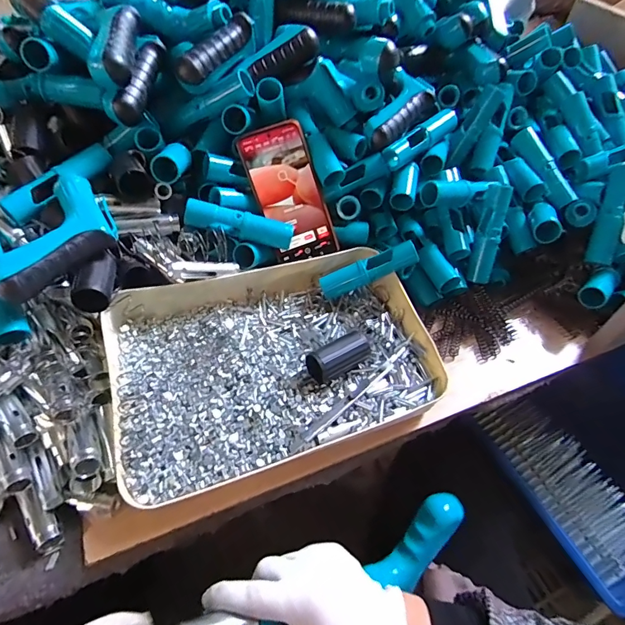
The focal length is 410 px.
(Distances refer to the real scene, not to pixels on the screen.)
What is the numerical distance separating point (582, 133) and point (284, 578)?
63.4 centimetres

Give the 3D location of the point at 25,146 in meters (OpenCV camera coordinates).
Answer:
(-0.309, -0.179, 0.445)

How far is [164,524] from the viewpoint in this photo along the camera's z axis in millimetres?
377

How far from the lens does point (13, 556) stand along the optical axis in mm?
359

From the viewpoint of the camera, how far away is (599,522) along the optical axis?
1.993 ft

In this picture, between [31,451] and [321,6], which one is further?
[321,6]

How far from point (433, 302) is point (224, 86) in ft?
1.169

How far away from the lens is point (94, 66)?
415 mm

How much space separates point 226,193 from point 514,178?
0.373 meters

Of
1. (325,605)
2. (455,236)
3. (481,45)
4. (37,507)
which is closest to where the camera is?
(325,605)

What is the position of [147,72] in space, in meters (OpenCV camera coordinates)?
(-0.181, -0.262, 0.453)

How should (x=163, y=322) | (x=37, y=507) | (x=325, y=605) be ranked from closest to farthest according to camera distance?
1. (x=325, y=605)
2. (x=37, y=507)
3. (x=163, y=322)

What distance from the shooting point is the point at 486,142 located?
1.834ft

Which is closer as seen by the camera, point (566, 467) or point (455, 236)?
point (455, 236)

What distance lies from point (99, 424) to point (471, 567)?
18.16 inches

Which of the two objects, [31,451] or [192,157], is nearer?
[31,451]

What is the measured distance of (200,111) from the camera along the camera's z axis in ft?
1.554

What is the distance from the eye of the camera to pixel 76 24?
1.418 ft

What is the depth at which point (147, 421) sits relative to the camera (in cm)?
38.1

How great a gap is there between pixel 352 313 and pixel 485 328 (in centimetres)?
16.7

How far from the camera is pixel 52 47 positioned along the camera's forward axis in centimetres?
43.0

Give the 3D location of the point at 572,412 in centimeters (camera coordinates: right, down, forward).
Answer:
(54.6, 21.0, 86.8)

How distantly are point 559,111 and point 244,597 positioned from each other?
0.699m
